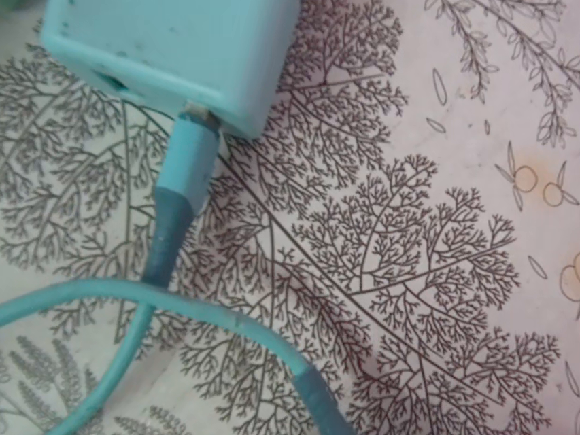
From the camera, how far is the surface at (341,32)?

About 4.8 inches.

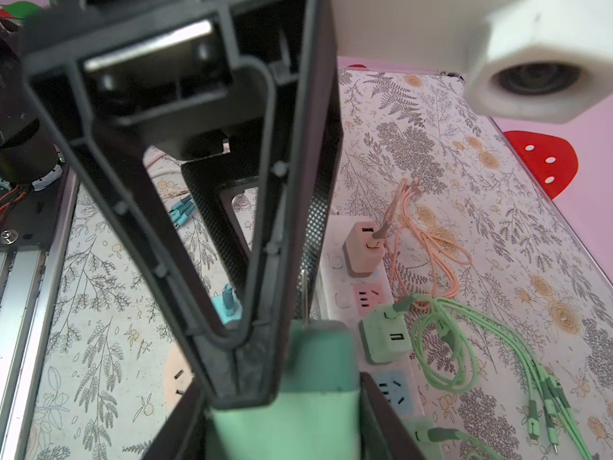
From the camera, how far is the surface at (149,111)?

About 2.5 inches.

